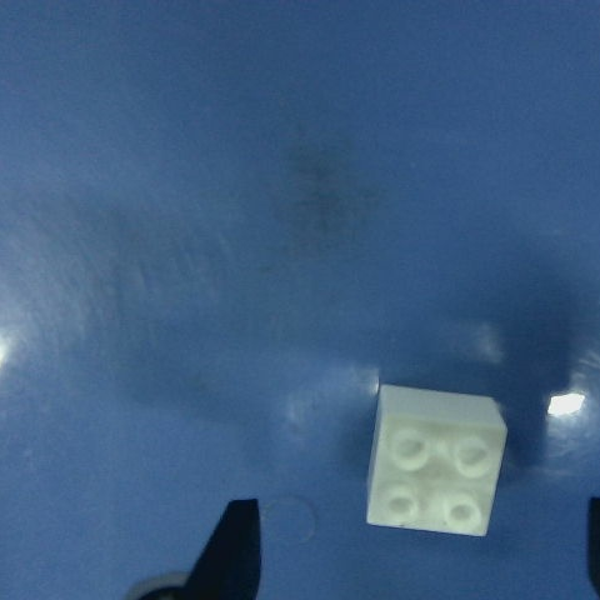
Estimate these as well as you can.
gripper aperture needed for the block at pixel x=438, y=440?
Approx. 1.5 inches.
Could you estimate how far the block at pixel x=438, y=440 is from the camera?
Approx. 6.5 inches.
